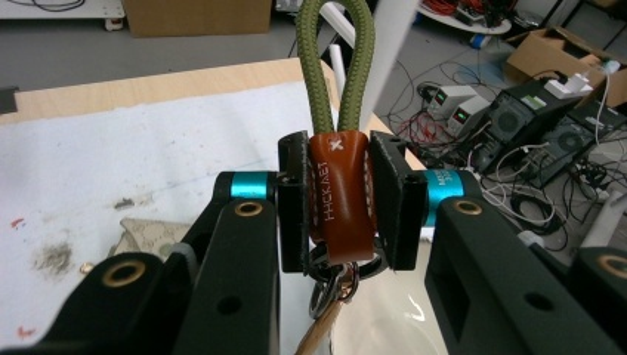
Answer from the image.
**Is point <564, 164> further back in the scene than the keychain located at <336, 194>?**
Yes

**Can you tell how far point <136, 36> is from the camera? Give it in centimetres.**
162.2 centimetres

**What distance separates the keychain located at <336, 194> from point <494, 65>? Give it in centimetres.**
256.4 centimetres

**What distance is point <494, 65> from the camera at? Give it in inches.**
86.8 inches

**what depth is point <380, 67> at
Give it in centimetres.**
18.4 centimetres

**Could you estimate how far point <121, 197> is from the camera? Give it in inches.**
12.0 inches

